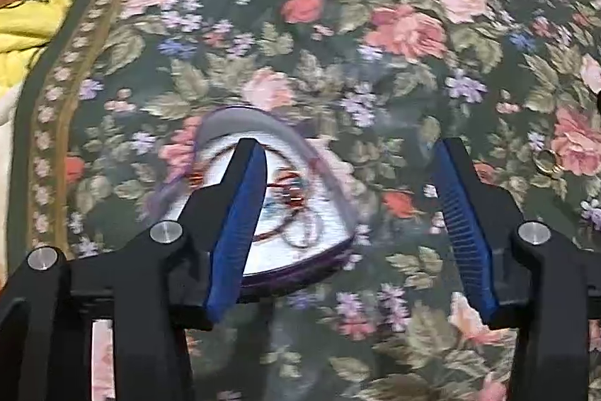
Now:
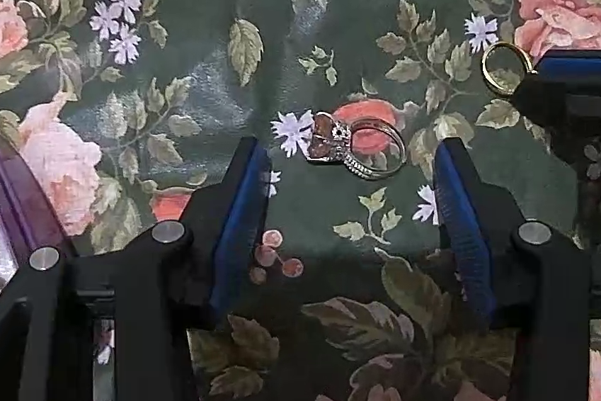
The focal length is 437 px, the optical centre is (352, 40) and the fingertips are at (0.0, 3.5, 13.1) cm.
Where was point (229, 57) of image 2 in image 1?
[422, 132]
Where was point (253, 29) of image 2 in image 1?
[436, 122]
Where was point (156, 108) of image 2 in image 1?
[383, 151]
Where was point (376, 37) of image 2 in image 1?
[487, 135]
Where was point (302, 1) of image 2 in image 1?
[457, 112]
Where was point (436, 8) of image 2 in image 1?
[515, 125]
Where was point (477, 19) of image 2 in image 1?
[534, 133]
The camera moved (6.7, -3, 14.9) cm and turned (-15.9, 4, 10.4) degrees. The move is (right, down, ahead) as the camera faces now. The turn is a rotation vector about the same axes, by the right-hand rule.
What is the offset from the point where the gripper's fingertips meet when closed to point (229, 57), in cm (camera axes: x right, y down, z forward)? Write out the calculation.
Same point in image 1: (422, 132)
Lens distortion: small
Without the rotation = (422, 132) rotated by (15.9, -4, -10.4) degrees = (394, -1)
Shift in x = 394 - 229 = 165 px
Pixels from centre = 394 - 352 = 42 px
Depth = (focal length * move right - pixels from centre * move ahead) / shift = (437 * 6.7 - 42 * 14.9) / 165 = (2927.9 - 625.8) / 165 = 2302.1 / 165 = 14.0 cm
Right of the camera = (x - centre x) * depth / focal length = (229 - 352) * 14.0 / 437 = -3.9 cm
Down from the camera = (y - centre y) * depth / focal length = (57 - 40) * 14.0 / 437 = 0.5 cm
Offset = (right, down, depth) - fingertips = (-3.9, 0.5, 14.0) - (0.0, 3.5, 13.1) = (-3.9, -3.0, 0.9) cm
Between the fingers? no
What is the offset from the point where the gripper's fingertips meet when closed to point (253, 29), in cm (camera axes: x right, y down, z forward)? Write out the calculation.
Same point in image 1: (436, 122)
Lens distortion: small
Without the rotation = (436, 122) rotated by (15.9, -4, -10.4) degrees = (406, -13)
Shift in x = 406 - 253 = 153 px
Pixels from centre = 406 - 352 = 54 px
Depth = (focal length * move right - pixels from centre * move ahead) / shift = (437 * 6.7 - 54 * 14.9) / 153 = (2927.9 - 804.6) / 153 = 2123.3 / 153 = 13.9 cm
Right of the camera = (x - centre x) * depth / focal length = (253 - 352) * 13.9 / 437 = -3.1 cm
Down from the camera = (y - centre y) * depth / focal length = (29 - 40) * 13.9 / 437 = -0.3 cm
Offset = (right, down, depth) - fingertips = (-3.1, -0.3, 13.9) - (0.0, 3.5, 13.1) = (-3.1, -3.8, 0.8) cm
Between the fingers? no
